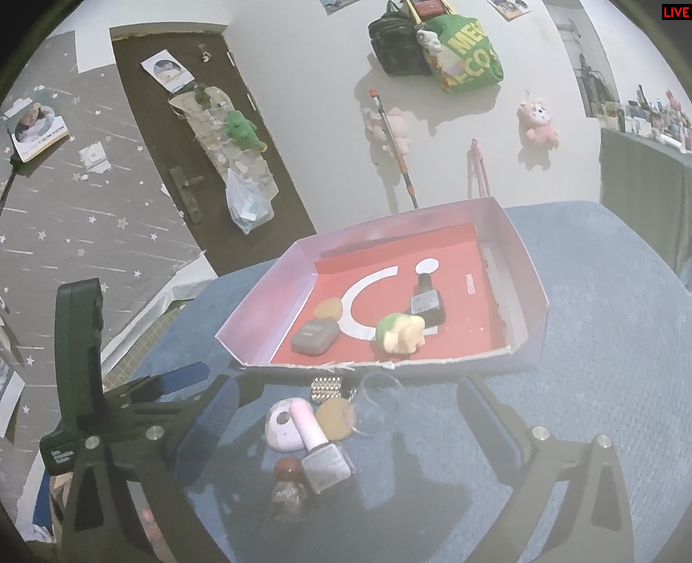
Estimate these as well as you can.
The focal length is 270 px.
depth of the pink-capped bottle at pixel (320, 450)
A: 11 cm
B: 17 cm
B
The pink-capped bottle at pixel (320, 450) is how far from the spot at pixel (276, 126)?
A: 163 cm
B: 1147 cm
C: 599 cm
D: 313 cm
A
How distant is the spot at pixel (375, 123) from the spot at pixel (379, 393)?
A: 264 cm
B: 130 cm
B
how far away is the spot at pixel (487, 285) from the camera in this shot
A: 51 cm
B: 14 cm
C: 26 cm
C
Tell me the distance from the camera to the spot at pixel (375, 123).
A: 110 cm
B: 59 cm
A
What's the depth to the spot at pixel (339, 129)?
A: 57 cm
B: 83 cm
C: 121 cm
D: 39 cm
C
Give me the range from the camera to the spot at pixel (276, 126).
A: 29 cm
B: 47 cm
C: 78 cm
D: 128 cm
D
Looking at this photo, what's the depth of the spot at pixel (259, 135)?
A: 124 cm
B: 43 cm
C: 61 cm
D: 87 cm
A
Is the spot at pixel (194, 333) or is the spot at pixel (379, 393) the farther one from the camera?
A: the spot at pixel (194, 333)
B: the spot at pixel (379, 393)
A
